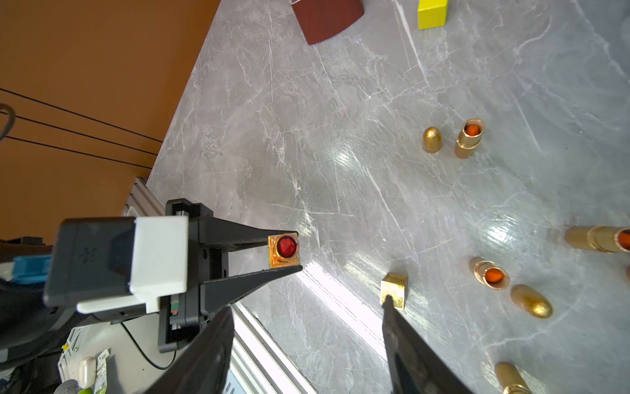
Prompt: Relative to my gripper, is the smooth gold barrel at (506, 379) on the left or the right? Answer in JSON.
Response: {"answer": "right"}

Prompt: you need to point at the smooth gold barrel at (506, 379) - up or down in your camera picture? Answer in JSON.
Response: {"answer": "down"}

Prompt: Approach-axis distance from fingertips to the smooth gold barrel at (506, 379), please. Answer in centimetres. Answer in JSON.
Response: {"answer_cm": 4}

